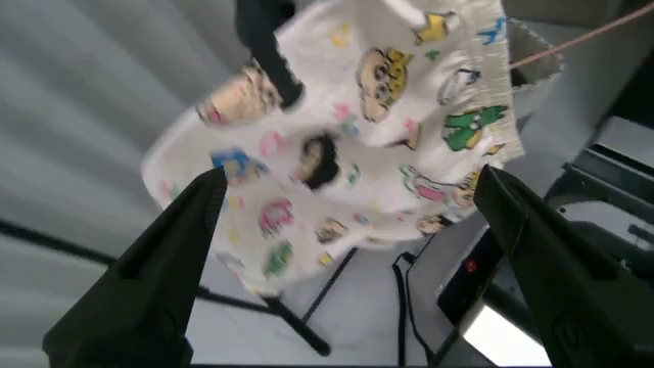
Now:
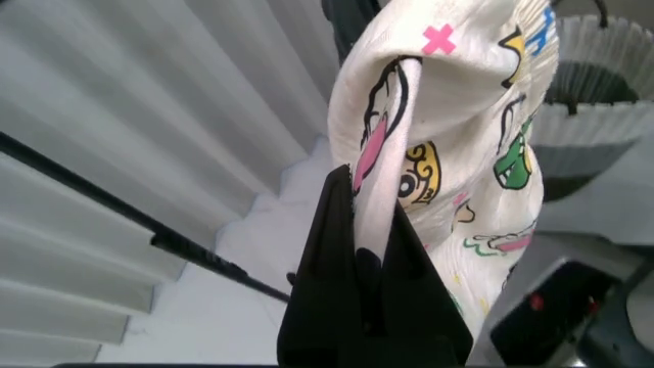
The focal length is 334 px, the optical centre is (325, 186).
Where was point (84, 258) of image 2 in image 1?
[27, 308]
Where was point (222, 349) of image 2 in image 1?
out of view
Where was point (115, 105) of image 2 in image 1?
[40, 143]
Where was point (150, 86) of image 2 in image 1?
[76, 118]
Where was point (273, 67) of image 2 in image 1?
[204, 83]
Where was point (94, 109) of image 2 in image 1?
[15, 150]
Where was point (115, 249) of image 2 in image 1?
[63, 292]
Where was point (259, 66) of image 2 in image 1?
[189, 84]
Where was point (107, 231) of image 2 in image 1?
[51, 274]
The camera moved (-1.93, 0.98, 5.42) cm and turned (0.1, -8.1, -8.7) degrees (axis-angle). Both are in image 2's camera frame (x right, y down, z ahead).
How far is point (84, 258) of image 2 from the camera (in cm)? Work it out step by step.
In image 1: (27, 308)
Lens distortion: small
Without the rotation = (27, 308) rotated by (-0.1, 8.1, 8.7) degrees = (90, 257)
Parallax in x = 90 − 84 = 6 px, too small to triangulate
Depth ≈ 124.6 cm
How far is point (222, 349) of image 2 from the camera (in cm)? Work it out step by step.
In image 1: out of view, so can't triangulate
Depth ≈ 127.2 cm
